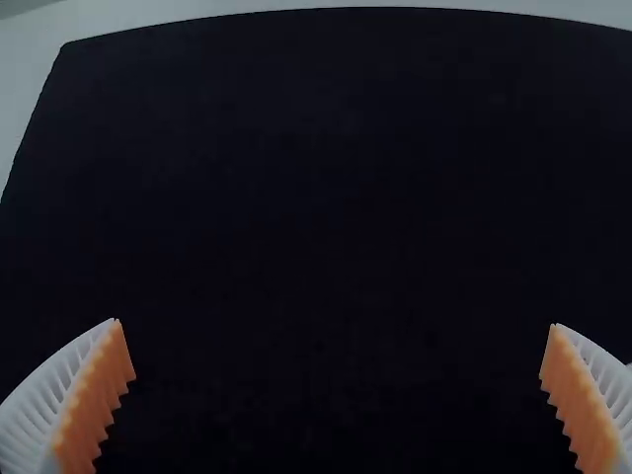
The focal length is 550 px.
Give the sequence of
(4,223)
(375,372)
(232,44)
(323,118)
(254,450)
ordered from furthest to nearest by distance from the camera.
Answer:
(232,44) → (323,118) → (4,223) → (375,372) → (254,450)

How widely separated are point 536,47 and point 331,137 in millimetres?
347

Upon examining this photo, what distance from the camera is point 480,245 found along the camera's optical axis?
351 mm

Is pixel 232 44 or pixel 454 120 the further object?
pixel 232 44

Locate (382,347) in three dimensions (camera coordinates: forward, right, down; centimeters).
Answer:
(29.2, 2.3, 5.4)

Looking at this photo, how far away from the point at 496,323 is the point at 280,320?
124 millimetres

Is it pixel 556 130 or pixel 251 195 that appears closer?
pixel 251 195

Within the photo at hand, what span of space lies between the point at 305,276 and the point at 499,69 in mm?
354

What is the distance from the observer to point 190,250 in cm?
33.2

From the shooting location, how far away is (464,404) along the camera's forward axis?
268mm

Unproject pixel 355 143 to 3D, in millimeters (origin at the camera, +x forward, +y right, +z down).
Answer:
(419, 12, -80)

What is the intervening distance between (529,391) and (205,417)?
0.566 ft

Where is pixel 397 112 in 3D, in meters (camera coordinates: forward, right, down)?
(0.456, 0.049, -0.116)

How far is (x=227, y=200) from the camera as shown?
366mm

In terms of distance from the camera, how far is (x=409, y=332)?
30.0 centimetres

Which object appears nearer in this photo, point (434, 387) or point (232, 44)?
point (434, 387)

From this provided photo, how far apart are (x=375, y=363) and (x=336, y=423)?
0.137 feet

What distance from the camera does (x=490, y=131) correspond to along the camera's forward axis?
1.463 ft

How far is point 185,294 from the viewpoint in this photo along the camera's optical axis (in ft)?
1.01

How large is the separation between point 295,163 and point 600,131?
30.0 cm

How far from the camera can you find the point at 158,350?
28.0 centimetres

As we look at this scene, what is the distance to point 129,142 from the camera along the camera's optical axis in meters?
0.41

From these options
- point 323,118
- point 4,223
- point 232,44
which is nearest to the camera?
point 4,223
